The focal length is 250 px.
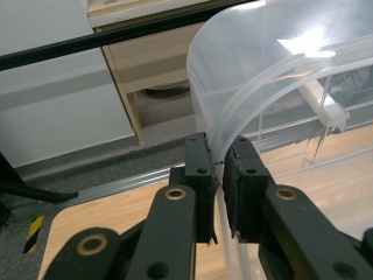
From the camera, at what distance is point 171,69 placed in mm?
1310

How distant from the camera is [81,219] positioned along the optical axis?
0.403m

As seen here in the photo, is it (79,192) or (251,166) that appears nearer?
(251,166)

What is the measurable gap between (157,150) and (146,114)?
391 millimetres

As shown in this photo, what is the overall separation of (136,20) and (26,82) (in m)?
0.576

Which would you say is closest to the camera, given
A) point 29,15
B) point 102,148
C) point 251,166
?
point 251,166

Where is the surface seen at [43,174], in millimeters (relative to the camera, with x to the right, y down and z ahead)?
(-814, 196, 1440)

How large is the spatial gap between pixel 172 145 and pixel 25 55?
0.840 m

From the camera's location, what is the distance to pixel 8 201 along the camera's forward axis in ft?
4.267

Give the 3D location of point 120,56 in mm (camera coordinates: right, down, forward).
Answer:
(-316, -400, 1211)

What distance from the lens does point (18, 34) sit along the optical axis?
1.033 m

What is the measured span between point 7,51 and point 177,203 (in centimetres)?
130.3

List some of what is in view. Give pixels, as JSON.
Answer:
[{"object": "clear lid", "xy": [246, 105]}]

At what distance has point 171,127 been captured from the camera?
1583 millimetres

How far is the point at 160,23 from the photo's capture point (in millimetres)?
856

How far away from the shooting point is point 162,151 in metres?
1.432

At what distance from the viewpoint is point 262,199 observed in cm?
8.1

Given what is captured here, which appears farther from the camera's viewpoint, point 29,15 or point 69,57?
point 69,57
